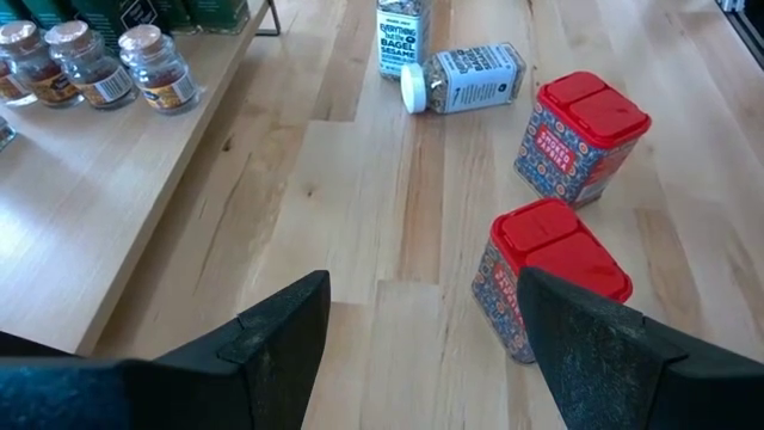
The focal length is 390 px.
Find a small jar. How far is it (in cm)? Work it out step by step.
Position in the image: (160, 72)
Edge pixels: (137, 84), (180, 56)
Apparent size = √((180 - 137)² + (84 - 56)²) = 51 px
Real size ≈ 3.9 cm
Distance = focal length × real size / apparent size = 390 × 3.9 / 51 = 29.8 cm
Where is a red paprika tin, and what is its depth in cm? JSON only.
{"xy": [587, 126], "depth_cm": 24.7}
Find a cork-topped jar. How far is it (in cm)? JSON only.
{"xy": [36, 69], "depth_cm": 30.3}
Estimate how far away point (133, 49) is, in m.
0.276
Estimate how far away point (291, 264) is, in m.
0.291
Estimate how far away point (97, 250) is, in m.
0.251
